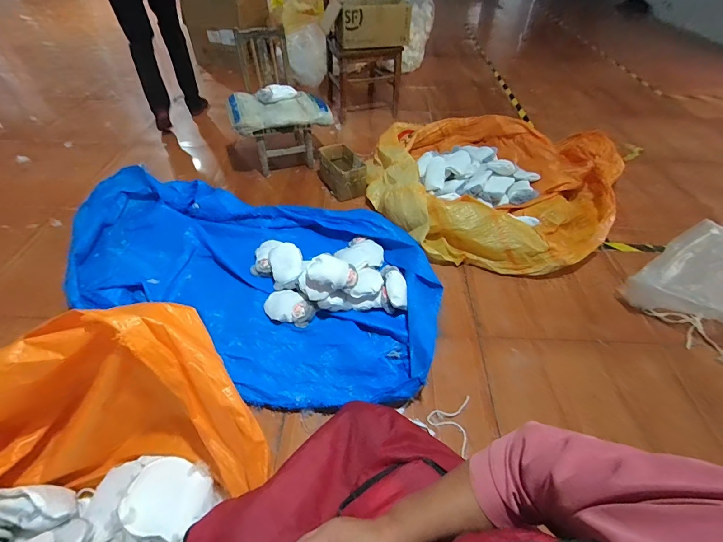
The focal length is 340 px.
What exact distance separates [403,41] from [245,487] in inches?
76.45

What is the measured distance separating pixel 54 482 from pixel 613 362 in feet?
5.050

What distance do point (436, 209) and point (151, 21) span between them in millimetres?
1759

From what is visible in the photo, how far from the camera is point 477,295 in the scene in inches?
49.41

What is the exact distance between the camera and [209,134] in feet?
6.546

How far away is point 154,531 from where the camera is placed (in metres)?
0.654

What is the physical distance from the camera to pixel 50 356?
0.640 m

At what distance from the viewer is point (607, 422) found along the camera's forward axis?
0.941 m

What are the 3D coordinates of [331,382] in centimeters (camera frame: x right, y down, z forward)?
(-8.8, 33.3, 101.5)

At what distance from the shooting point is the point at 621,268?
1320mm

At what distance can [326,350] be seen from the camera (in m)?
1.076

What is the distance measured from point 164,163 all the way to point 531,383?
6.260 feet

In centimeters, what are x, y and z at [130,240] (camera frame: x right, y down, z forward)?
(-94.0, -12.6, 139.1)

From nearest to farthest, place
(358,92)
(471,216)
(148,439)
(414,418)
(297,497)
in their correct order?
1. (297,497)
2. (148,439)
3. (414,418)
4. (471,216)
5. (358,92)

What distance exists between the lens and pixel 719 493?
0.667 ft

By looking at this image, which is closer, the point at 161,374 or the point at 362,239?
the point at 161,374

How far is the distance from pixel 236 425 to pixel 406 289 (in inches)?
27.25

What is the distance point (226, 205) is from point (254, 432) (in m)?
1.021

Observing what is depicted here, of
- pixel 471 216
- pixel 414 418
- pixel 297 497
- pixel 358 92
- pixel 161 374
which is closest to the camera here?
pixel 297 497

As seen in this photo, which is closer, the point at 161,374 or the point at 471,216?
the point at 161,374

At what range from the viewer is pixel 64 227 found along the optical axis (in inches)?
56.07

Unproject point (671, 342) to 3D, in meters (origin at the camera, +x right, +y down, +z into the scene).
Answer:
(1.054, 0.242, 1.160)

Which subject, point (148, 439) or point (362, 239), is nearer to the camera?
point (148, 439)
